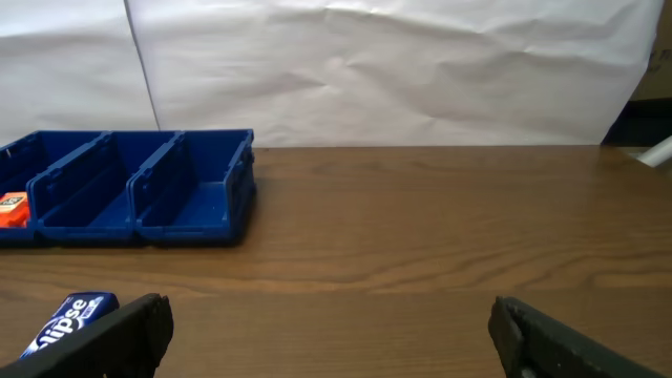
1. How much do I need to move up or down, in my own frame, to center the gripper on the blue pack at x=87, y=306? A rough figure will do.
14 centimetres down.
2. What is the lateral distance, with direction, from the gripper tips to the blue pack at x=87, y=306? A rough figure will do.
20 centimetres to the left.
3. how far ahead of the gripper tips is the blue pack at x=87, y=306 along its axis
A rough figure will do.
12 centimetres.
